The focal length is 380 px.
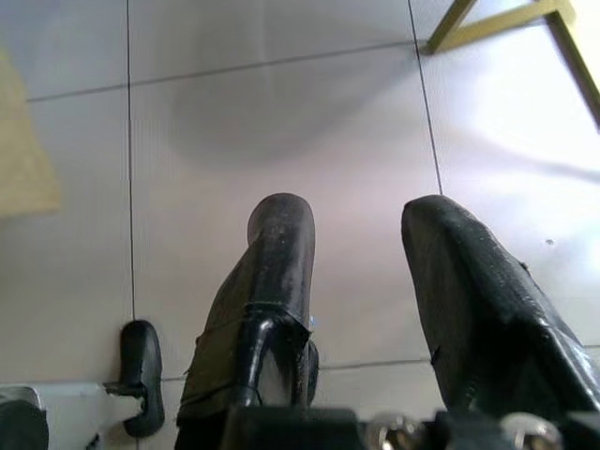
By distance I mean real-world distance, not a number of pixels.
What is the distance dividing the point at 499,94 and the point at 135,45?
0.703m

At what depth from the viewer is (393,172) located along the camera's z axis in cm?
65.6

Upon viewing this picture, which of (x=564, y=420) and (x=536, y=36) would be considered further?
(x=536, y=36)

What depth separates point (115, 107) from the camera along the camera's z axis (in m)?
0.719

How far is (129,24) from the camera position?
30.11 inches

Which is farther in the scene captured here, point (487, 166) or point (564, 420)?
point (487, 166)

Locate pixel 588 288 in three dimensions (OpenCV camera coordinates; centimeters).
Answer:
(48.3, 11.7, 62.5)

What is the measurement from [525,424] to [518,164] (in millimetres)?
706

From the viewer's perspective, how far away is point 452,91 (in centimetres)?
67.5

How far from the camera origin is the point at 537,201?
25.32 inches

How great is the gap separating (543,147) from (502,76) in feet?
0.485

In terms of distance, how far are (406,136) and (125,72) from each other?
21.96 inches

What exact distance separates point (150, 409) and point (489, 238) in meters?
0.660

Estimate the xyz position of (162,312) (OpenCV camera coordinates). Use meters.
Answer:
(-0.232, 0.160, 0.637)

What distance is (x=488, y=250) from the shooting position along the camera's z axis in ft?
0.217

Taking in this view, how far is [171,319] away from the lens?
63.6 cm

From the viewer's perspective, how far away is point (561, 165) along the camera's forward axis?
654 mm

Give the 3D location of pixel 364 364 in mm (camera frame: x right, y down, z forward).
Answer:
(104, 234, 602)

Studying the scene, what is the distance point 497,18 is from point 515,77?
12.1 cm

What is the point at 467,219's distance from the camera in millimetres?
75
